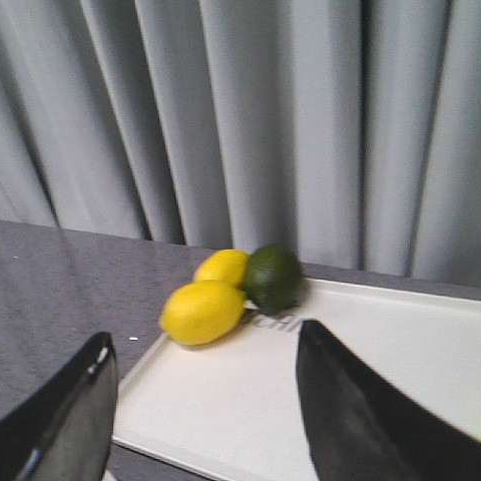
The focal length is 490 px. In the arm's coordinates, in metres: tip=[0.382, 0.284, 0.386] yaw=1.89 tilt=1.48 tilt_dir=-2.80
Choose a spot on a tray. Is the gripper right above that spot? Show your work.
Tray: pixel (213, 410)
Where the gripper would land: below the image
Offset right in the image ≈ -0.050 m
Offset up in the image ≈ 0.241 m
Image right, in the arm's axes = (cos(yaw), sin(yaw)) = (cos(1.89), sin(1.89)) = (-0.314, 0.949)
Image up, in the arm's axes = (-sin(yaw), cos(yaw)) = (-0.949, -0.314)
Move = offset right * image right + offset up * image up = -0.050 * (-0.314, 0.949) + 0.241 * (-0.949, -0.314) = (-0.213, -0.123) m
Goal = tip + move = (0.382, 0.284) + (-0.213, -0.123) = (0.169, 0.161) m
Distance to move = sqrt((-0.213)^2 + (-0.123)^2) = 0.246 m
Lined up (within 0.02 m)? 0.246 >= 0.02, so no
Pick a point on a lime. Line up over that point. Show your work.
Lime: pixel (274, 281)
Where the gripper would land: below the image
Offset right in the image ≈ 0.028 m
Offset up in the image ≈ 0.352 m
Image right, in the arm's axes = (cos(yaw), sin(yaw)) = (cos(1.89), sin(1.89)) = (-0.314, 0.949)
Image up, in the arm's axes = (-sin(yaw), cos(yaw)) = (-0.949, -0.314)
Move = offset right * image right + offset up * image up = 0.028 * (-0.314, 0.949) + 0.352 * (-0.949, -0.314) = (-0.343, -0.084) m
Goal = tip + move = (0.382, 0.284) + (-0.343, -0.084) = (0.039, 0.200) m
Distance to move = sqrt((-0.343)^2 + (-0.084)^2) = 0.353 m
Lined up already (within 0.02 m)? 0.353 >= 0.02, so no
